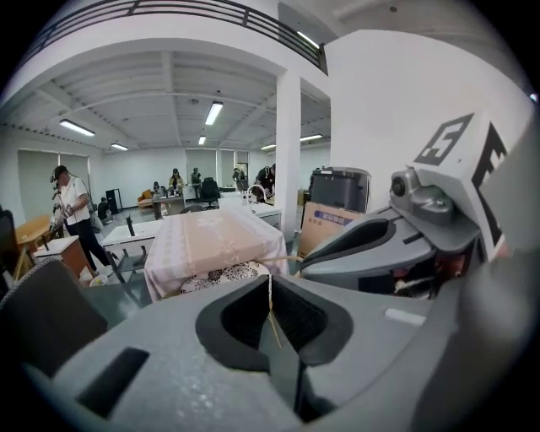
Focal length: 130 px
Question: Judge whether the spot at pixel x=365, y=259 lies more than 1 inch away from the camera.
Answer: Yes.

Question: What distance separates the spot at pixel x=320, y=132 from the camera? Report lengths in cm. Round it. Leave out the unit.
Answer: 371

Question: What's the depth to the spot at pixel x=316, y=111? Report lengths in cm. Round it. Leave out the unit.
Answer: 252

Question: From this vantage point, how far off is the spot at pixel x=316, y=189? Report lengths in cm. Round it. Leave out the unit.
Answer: 140

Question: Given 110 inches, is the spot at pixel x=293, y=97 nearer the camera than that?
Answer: Yes.

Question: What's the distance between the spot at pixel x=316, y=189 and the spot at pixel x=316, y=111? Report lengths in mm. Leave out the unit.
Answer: 2555

